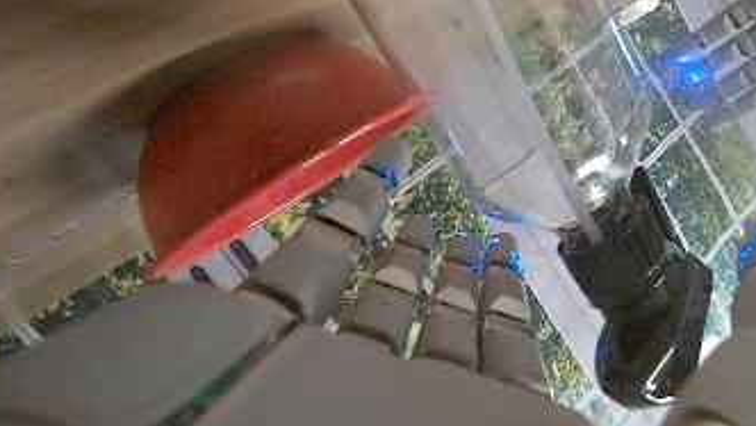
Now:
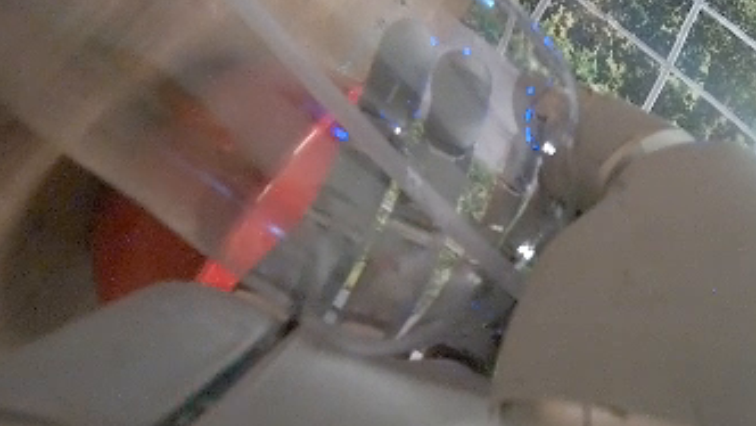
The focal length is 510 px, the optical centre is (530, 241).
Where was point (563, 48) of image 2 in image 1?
[560, 116]
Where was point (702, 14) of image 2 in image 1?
[682, 138]
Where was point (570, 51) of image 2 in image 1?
[565, 120]
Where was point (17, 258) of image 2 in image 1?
[103, 116]
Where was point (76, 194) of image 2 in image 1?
[168, 86]
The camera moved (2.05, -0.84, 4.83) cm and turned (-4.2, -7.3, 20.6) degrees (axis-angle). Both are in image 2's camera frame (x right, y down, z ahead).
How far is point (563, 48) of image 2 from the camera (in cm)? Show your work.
Match in image 1: (560, 116)
Lens distortion: small, but non-square pixels can throw off triangulation
Depth by eye ≈ 70.9 cm
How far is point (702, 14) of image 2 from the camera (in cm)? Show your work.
Match in image 1: (682, 138)
Lens distortion: small, but non-square pixels can throw off triangulation
Depth by eye ≈ 79.3 cm
